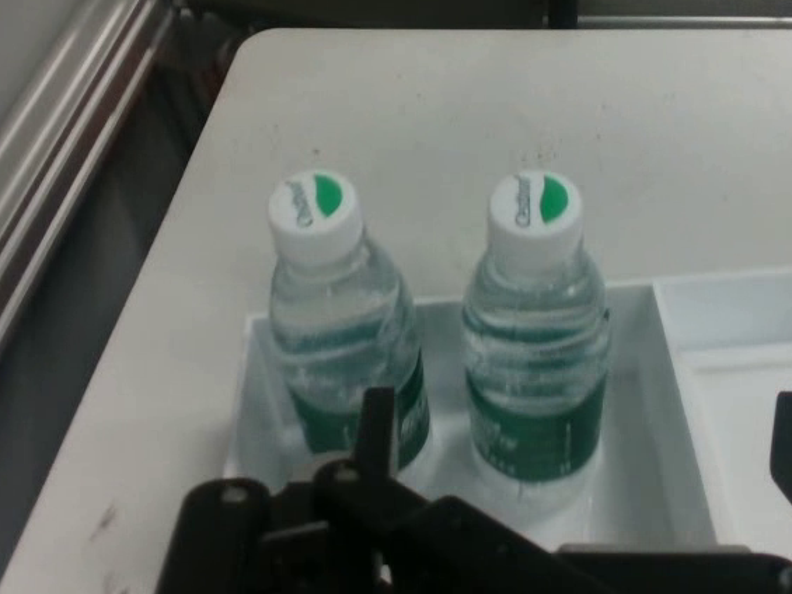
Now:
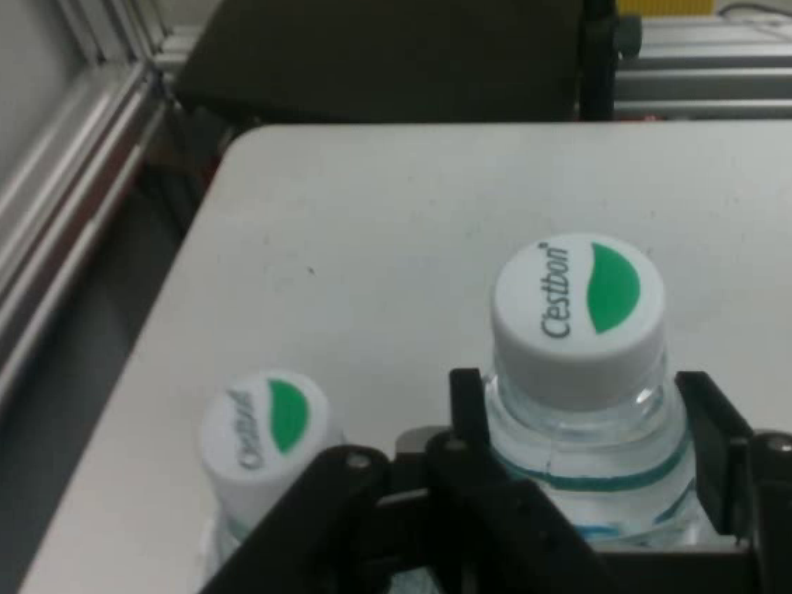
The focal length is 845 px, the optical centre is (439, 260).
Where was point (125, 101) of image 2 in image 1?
[138, 7]
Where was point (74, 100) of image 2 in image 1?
[92, 5]
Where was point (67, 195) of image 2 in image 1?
[92, 90]
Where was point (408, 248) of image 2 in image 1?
[398, 133]
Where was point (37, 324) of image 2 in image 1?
[71, 201]
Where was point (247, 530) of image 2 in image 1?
[300, 274]
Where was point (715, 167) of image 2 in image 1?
[658, 68]
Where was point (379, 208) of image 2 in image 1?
[372, 99]
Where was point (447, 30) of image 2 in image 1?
out of view
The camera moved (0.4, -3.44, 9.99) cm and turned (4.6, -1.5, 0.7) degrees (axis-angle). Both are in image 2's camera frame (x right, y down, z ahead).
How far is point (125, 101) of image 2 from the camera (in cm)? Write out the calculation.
Match in image 1: (138, 7)
Lens distortion: small
Without the rotation = (138, 7) rotated by (-4.6, 1.5, -0.7) degrees = (166, 85)
Shift in x = 166 - 125 = 41 px
Pixels from centre = 166 - 439 = -273 px
Depth = (focal length * move right - pixels from centre * move ahead) / shift = (845 * 0.4 - (-273) * 9.99) / 41 = (338 - (-2727.27)) / 41 = 3065.27 / 41 = 74.8 cm
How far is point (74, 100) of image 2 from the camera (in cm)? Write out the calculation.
Match in image 1: (92, 5)
Lens distortion: small
Without the rotation = (92, 5) rotated by (-4.6, 1.5, -0.7) degrees = (122, 84)
Shift in x = 122 - 74 = 48 px
Pixels from centre = 122 - 439 = -317 px
Depth = (focal length * move right - pixels from centre * move ahead) / shift = (845 * 0.4 - (-317) * 9.99) / 48 = (338 - (-3166.83)) / 48 = 3504.83 / 48 = 73.0 cm
